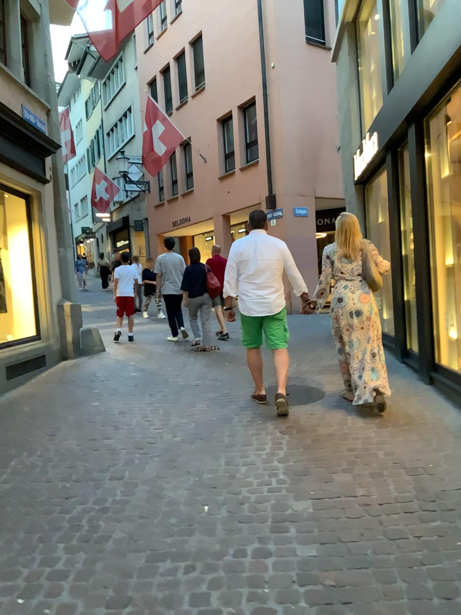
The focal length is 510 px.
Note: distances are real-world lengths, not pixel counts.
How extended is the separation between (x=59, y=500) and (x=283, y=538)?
1.37 metres

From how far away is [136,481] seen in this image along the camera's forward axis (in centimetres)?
325

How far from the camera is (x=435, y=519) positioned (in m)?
2.55

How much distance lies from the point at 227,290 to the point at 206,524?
91.6 inches

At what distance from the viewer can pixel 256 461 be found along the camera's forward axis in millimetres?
3433

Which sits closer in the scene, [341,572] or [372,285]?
[341,572]

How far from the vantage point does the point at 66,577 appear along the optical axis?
230 cm

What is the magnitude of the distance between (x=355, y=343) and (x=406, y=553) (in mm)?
2174

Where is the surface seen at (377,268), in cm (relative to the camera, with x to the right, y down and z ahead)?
(123, -33, 430)

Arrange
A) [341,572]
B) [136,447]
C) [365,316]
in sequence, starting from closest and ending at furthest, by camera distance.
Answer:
[341,572]
[136,447]
[365,316]

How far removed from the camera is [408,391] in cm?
465

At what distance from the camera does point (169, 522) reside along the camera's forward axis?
2724 mm

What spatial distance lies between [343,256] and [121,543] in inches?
113

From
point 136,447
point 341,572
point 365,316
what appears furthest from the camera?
point 365,316

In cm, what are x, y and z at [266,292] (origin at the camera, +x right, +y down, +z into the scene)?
(31, -13, 444)

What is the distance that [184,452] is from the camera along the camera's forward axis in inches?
146

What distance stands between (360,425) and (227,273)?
172 cm

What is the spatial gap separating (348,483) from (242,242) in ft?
7.57

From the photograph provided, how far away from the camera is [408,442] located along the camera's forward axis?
3557mm

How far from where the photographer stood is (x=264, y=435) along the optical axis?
3.93 meters

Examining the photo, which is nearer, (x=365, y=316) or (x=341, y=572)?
(x=341, y=572)

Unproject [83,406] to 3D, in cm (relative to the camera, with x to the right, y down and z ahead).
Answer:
(-141, 95, 494)
